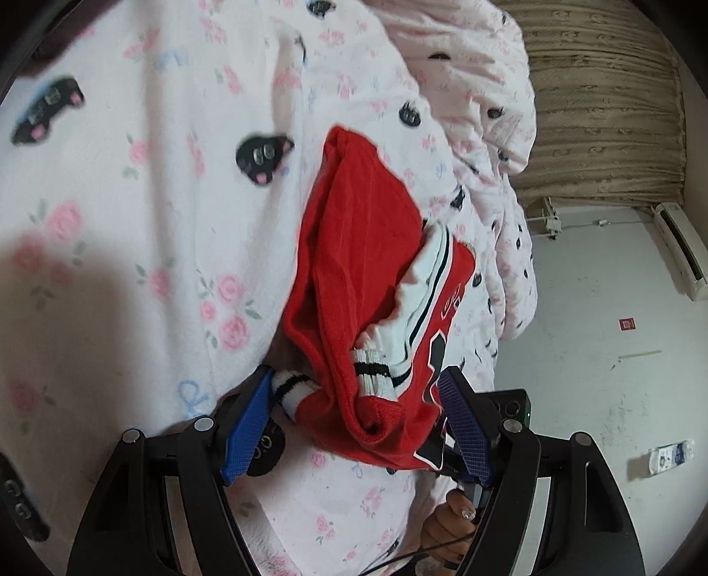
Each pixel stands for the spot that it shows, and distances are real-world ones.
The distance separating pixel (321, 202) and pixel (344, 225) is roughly 0.019 m.
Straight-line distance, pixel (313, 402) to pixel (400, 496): 0.171 m.
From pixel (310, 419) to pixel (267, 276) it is 0.060 m.
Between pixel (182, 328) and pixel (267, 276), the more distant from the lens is pixel (267, 276).
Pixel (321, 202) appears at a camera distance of 0.142 m.
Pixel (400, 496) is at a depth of 0.192 m.
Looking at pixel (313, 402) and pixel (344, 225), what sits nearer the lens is pixel (313, 402).
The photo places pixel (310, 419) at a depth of 0.102 m.
